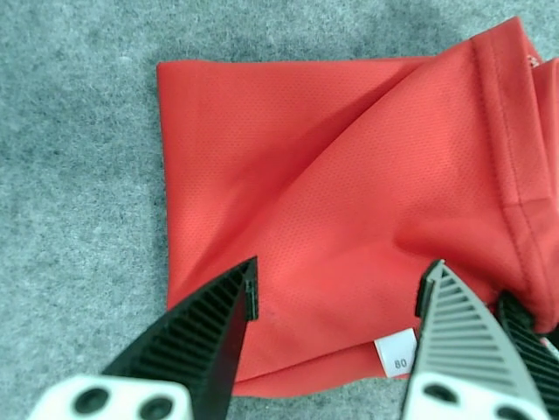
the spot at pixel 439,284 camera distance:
10.7 centimeters.
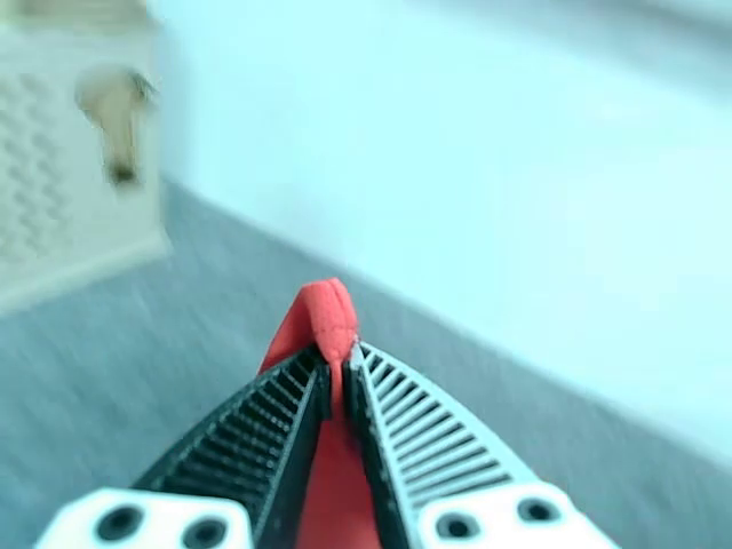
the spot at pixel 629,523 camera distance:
30.4 centimeters.
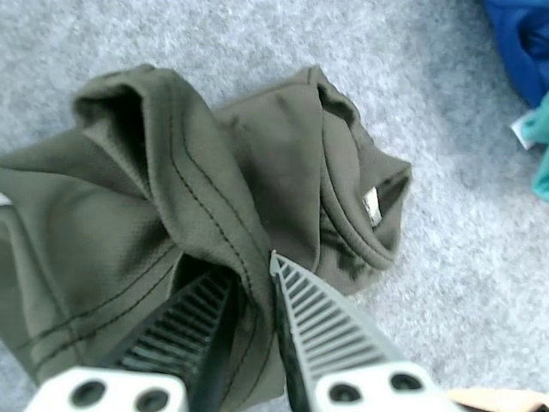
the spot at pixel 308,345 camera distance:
8.5 centimeters.
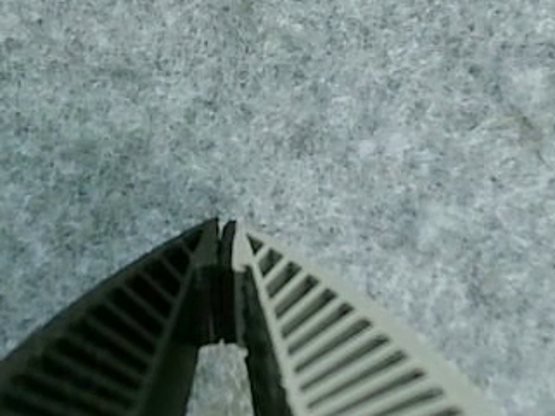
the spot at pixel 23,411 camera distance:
9.2 centimeters.
